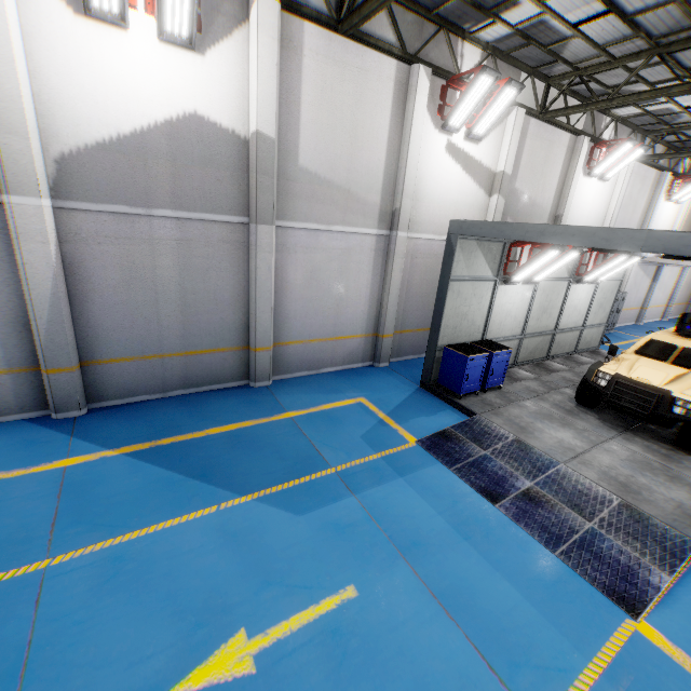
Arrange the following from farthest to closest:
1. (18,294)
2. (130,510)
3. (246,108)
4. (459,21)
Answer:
(459,21), (246,108), (18,294), (130,510)

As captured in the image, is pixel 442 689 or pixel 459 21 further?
pixel 459 21

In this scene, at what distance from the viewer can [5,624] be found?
3555 millimetres

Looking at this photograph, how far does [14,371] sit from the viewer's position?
6480 mm

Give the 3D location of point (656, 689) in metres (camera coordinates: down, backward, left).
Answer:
(3.53, -3.55, -3.20)

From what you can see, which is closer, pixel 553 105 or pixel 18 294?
pixel 18 294

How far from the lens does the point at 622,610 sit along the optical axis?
429cm

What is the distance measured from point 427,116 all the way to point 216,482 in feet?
32.9

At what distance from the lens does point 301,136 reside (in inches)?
305

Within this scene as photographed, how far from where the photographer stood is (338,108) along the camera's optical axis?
7.96 metres

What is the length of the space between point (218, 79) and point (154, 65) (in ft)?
3.55

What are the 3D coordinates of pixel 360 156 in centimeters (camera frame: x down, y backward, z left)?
(-472, -860, -36)

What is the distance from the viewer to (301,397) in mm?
8656

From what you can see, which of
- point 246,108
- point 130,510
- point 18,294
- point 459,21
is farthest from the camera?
point 459,21

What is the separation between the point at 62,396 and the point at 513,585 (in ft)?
27.5

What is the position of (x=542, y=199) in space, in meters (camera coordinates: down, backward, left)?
(-5.44, -12.85, -7.33)

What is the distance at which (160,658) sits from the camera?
3412 mm

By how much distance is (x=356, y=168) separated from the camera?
8.67 meters

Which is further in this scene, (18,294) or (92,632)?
(18,294)

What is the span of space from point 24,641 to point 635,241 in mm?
9216

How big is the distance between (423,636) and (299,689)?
1.40m

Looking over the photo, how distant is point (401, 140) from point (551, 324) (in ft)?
26.2

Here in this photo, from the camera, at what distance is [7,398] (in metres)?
6.55
